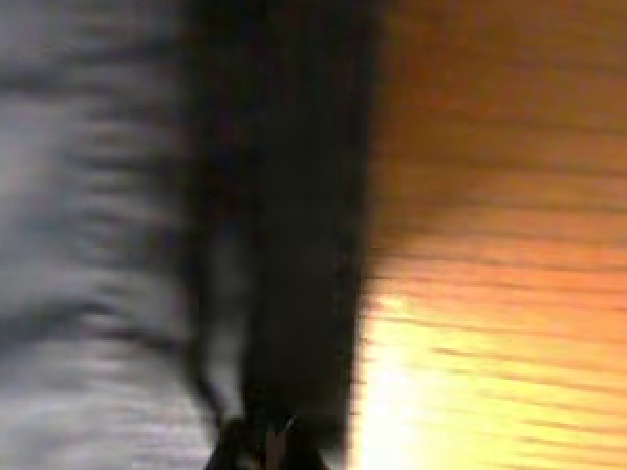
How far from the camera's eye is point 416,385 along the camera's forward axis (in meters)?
0.108

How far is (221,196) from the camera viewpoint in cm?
9.1

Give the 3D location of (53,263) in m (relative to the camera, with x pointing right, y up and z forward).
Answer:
(-0.038, -0.004, 0.096)

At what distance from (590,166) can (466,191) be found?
0.051 ft

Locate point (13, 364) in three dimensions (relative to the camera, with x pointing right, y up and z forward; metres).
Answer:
(-0.048, -0.021, 0.105)

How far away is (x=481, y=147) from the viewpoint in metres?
0.088

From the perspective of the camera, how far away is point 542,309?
100 mm

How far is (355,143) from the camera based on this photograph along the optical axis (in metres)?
0.087

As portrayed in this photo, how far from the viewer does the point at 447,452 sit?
115 millimetres

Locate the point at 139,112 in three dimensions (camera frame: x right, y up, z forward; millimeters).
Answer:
(-22, 16, 85)

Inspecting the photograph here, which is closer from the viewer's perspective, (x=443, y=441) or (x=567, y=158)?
(x=567, y=158)

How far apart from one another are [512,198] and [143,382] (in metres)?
0.062

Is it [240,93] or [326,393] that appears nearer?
[240,93]

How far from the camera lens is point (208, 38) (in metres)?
0.080

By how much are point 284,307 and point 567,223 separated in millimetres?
40

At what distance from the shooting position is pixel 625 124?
86mm

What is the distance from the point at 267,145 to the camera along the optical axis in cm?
8.7

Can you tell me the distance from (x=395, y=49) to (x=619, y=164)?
0.107 ft

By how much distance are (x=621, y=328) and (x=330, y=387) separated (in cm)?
4.3
